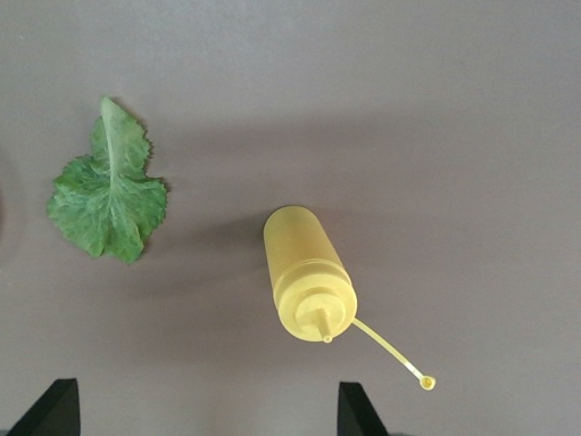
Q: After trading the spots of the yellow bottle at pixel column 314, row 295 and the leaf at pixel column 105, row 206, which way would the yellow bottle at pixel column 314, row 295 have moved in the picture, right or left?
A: Left
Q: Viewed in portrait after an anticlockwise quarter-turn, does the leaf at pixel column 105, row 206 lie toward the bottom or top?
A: Bottom
